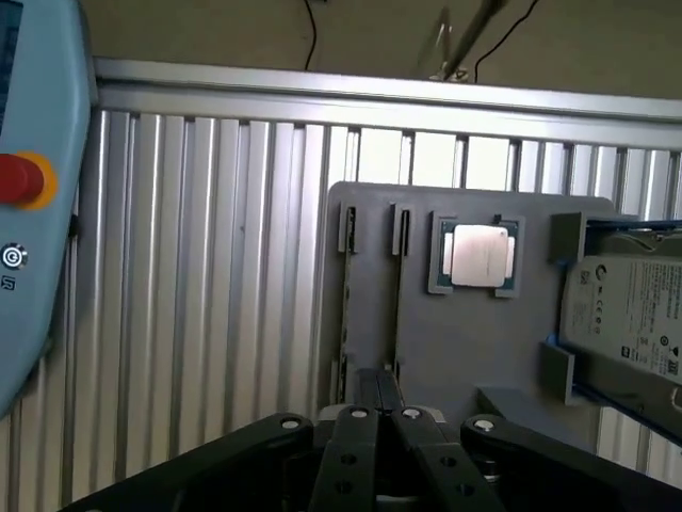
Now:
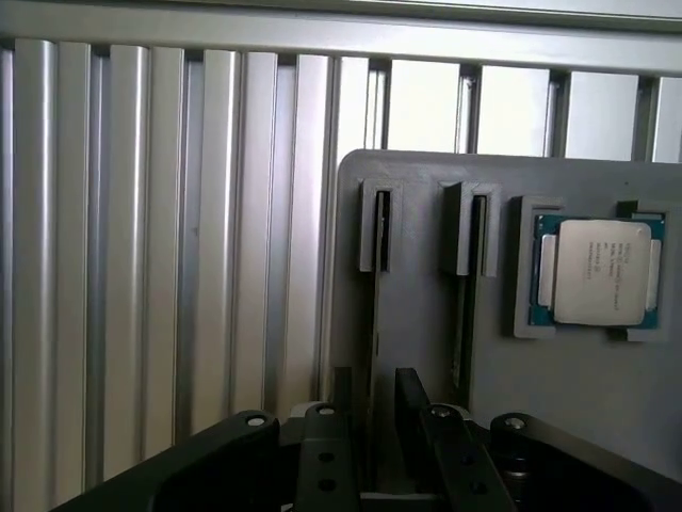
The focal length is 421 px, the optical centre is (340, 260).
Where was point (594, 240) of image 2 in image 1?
[475, 237]
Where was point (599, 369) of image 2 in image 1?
[483, 314]
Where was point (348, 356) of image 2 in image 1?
[332, 304]
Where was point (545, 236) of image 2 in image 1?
[446, 234]
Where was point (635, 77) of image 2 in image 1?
[507, 140]
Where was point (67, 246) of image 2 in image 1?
[166, 236]
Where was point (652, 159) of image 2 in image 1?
[518, 189]
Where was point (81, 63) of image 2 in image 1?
[178, 129]
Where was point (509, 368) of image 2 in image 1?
[429, 313]
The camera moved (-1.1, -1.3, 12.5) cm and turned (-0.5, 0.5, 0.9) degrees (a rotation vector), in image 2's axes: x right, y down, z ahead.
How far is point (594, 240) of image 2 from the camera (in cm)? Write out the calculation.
In image 1: (475, 237)
Lens distortion: small
With the camera's turn undone = (475, 237) rotated by (0.5, -0.5, -0.9) degrees = (471, 231)
Shift in x = 471 - 594 = -123 px
Pixels from centre = 471 - 340 = 131 px
Depth = (focal length * move right - pixels from centre * move ahead) / shift = (421 * (-1.1) - 131 * 12.5) / (-123) = (-463.1 - 1637.5) / (-123) = -2100.6 / (-123) = 17.1 cm
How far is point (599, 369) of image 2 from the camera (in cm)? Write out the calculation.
In image 1: (483, 314)
Lens distortion: small
With the camera's turn undone = (483, 314) rotated by (0.5, -0.5, -0.9) degrees = (480, 308)
Shift in x = 480 - 599 = -119 px
Pixels from centre = 480 - 340 = 140 px
Depth = (focal length * move right - pixels from centre * move ahead) / shift = (421 * (-1.1) - 140 * 12.5) / (-119) = (-463.1 - 1750) / (-119) = -2213.1 / (-119) = 18.6 cm
